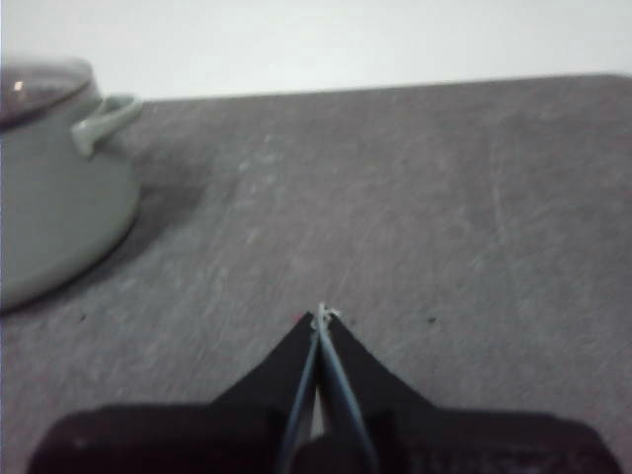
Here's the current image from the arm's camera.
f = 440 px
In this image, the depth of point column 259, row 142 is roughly 0.571 m.
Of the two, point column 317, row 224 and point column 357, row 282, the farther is point column 317, row 224.
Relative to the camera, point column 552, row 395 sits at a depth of 0.250 m.
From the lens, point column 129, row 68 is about 0.724 m away.
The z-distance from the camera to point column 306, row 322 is 0.120 m.
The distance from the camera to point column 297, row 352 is 0.100 m.
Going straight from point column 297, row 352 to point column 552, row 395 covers 0.210 m.
